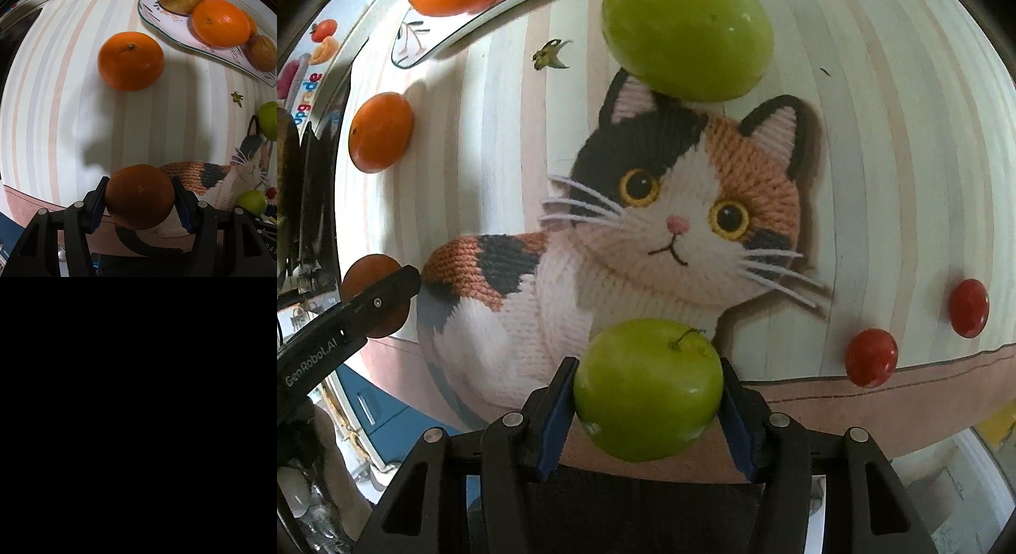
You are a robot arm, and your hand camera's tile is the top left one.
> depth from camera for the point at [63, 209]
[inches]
~5.5in.
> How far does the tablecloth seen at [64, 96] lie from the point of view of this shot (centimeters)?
~13.7cm.
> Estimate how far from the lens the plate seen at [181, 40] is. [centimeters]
~12.6cm.
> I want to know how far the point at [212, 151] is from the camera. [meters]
~0.143m.
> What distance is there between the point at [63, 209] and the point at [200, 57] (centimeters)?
~27.9cm.
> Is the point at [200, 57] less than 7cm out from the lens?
No.
